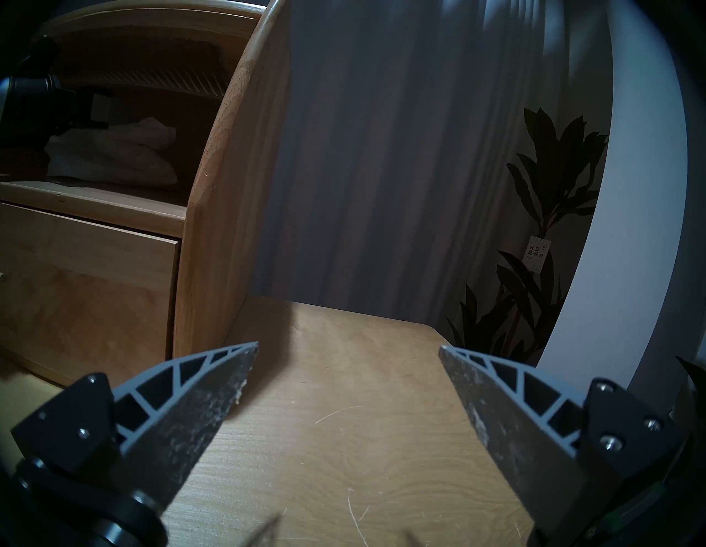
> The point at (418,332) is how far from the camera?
22.4 inches.
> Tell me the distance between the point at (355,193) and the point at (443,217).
15.6 inches.
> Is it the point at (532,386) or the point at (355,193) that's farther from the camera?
The point at (355,193).
